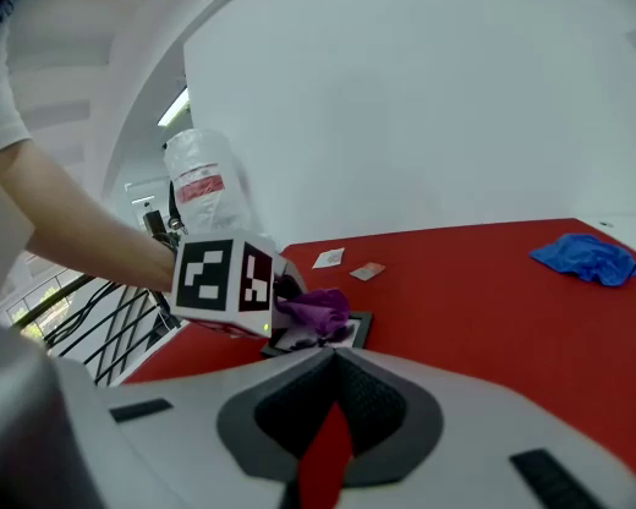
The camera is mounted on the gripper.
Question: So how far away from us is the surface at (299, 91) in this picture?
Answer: ~0.557 meters

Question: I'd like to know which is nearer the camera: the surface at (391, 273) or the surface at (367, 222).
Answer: The surface at (391, 273)

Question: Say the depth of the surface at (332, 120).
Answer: ~0.563 meters

